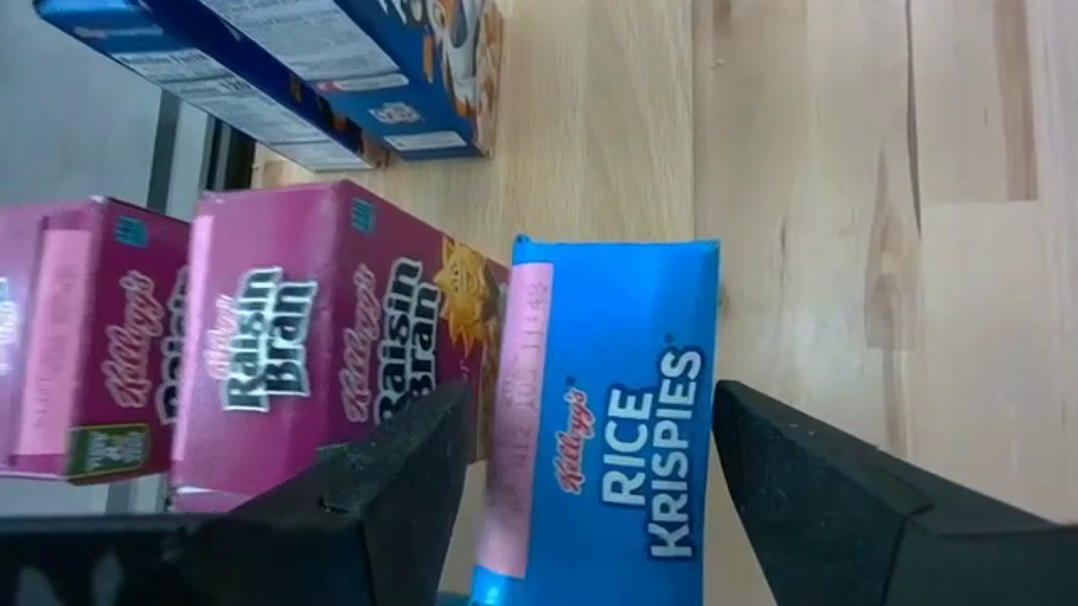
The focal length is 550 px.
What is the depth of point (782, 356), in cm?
24.4
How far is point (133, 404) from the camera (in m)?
0.142
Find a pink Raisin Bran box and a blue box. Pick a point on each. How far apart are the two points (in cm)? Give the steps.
Pink Raisin Bran box: at (91, 251), depth ≈ 13.5 cm
Blue box: at (162, 36), depth ≈ 15.7 cm
Difference in the image plane ≈ 6.5 cm
Depth difference = 15.7 - 13.5 = 2.2 cm
Distance = √(difference in the image plane² + depth difference²) = √(6.5² + 2.2²) = 6.9 cm
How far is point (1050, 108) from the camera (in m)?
0.230
